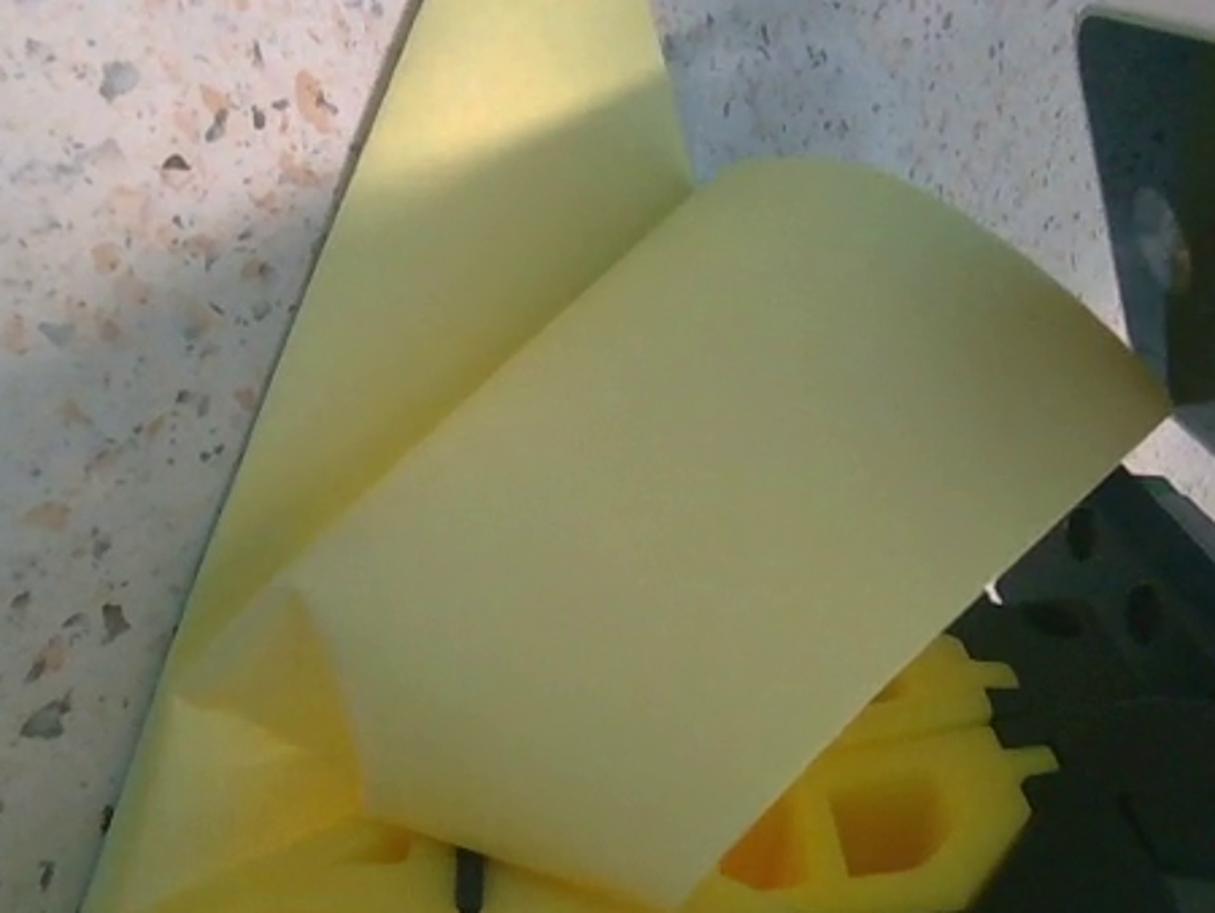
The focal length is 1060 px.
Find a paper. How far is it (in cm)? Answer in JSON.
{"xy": [560, 571], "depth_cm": 9.1}
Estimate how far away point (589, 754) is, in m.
0.081
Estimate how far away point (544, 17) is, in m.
0.118
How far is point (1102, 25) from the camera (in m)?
0.088
